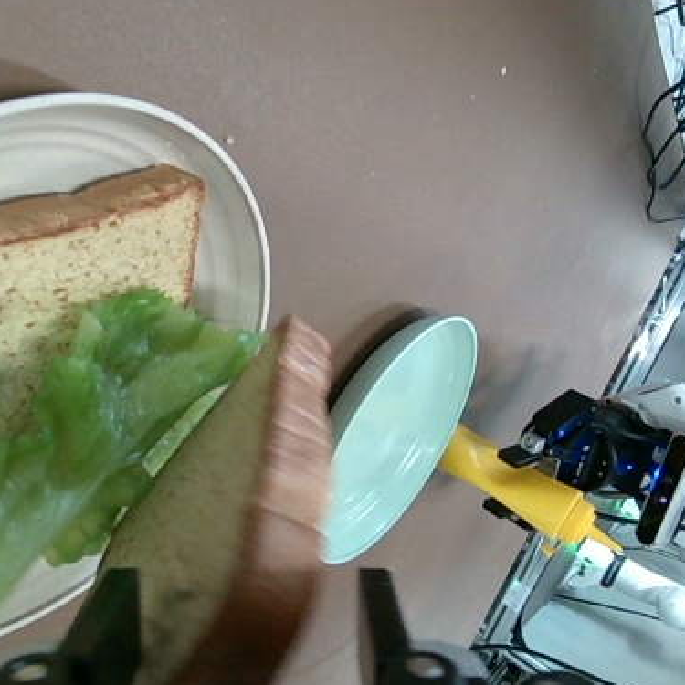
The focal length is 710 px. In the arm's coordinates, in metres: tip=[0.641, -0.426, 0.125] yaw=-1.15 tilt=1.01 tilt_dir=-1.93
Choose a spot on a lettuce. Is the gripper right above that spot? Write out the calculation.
Lettuce: pixel (44, 488)
Going straight down, the gripper lands at: (177, 544)
Error right in the picture ≈ -0.008 m
Error up in the picture ≈ -0.013 m, after correcting for the viewing angle (in raw pixels, the point is above the landing spot)
Picture right, in the arm's axes = (cos(yaw), sin(yaw)) = (cos(-1.15), sin(-1.15)) = (0.408, -0.913)
Picture up, in the arm's axes = (-sin(yaw), cos(yaw)) = (0.913, 0.408)
Move = error right × picture right + error up × picture up = -0.008 × (0.408, -0.913) + (-0.013) × (0.913, 0.408) = (-0.015, 0.002) m
New position = tip + move = (0.641, -0.426) + (-0.015, 0.002) = (0.626, -0.424) m
Distance to move = √((-0.015)² + 0.002²) = 0.015 m
Lined up (within 0.02 m)? 0.015 < 0.02, so yes
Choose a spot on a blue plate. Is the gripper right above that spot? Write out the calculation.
Blue plate: pixel (399, 410)
Going straight down, the gripper lands at: (177, 544)
Error right in the picture ≈ 0.270 m
Error up in the picture ≈ -0.242 m, after correcting for the viewing angle (in raw pixels, the point is above the landing spot)
Picture right, in the arm's axes = (cos(yaw), sin(yaw)) = (cos(-1.15), sin(-1.15)) = (0.408, -0.913)
Picture up, in the arm's axes = (-sin(yaw), cos(yaw)) = (0.913, 0.408)
Move = error right × picture right + error up × picture up = 0.270 × (0.408, -0.913) + (-0.242) × (0.913, 0.408) = (-0.111, -0.345) m
New position = tip + move = (0.641, -0.426) + (-0.111, -0.345) = (0.530, -0.771) m
Distance to move = √((-0.111)² + (-0.345)²) = 0.362 m
Lined up (within 0.02 m)? 0.362 ≥ 0.02, so no
